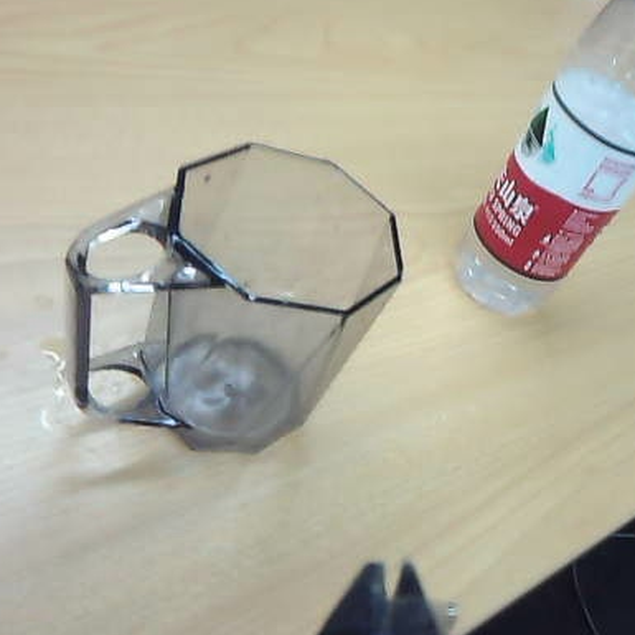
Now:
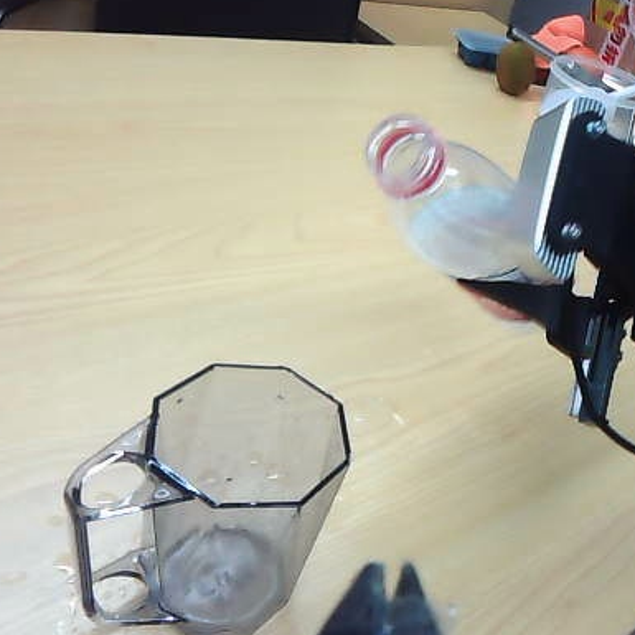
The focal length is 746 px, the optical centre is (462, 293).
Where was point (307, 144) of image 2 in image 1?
out of view
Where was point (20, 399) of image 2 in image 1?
[7, 164]
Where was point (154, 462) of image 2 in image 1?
[178, 238]
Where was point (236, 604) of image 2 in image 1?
[245, 419]
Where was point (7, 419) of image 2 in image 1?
out of view
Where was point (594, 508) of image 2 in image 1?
[620, 380]
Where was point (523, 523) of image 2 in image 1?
[548, 383]
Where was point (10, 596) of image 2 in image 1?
out of view
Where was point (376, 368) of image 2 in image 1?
[404, 200]
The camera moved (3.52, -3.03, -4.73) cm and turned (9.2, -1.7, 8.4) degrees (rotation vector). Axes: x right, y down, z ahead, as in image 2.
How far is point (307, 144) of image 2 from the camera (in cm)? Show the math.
Match in image 1: out of view, so can't triangulate
Depth ≈ 79.3 cm
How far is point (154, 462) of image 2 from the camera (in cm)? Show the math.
Match in image 1: (178, 238)
Lens distortion: small
With the camera's turn undone = (178, 238) rotated by (-9.2, 1.7, -8.4) degrees = (205, 398)
Parallax in y = 398 - 462 = -64 px
Pixels from centre = 398 - 293 = 105 px
Depth = (focal length × move down - pixels from centre × move ahead) / parallax = (746 × (-3.03) - 105 × (-4.73)) / (-64) = (-2260.38 - (-496.65)) / (-64) = -1763.73 / (-64) = 27.6 cm
